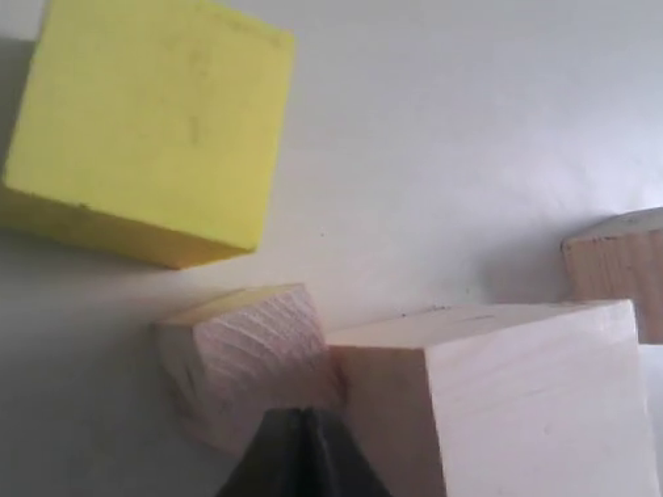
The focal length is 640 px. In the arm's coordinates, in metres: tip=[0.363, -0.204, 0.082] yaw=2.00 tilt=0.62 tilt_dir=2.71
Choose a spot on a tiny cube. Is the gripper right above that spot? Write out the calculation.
Tiny cube: pixel (246, 361)
Going straight down, the gripper lands at: (187, 406)
Error right in the picture: about 0.013 m
Error up in the picture: about 0.013 m
Picture right, in the arm's axes = (cos(yaw), sin(yaw)) = (cos(2.00), sin(2.00)) = (-0.416, 0.909)
Picture up, in the arm's axes = (-sin(yaw), cos(yaw)) = (-0.909, -0.416)
Move = error right * picture right + error up * picture up = 0.013 * (-0.416, 0.909) + 0.013 * (-0.909, -0.416) = (-0.017, 0.006) m
Goal = tip + move = (0.363, -0.204) + (-0.017, 0.006) = (0.346, -0.198) m
Length of the move = sqrt((-0.017)^2 + 0.006^2) = 0.018 m
Lined up (within 0.02 m)? 0.018 < 0.02, so yes
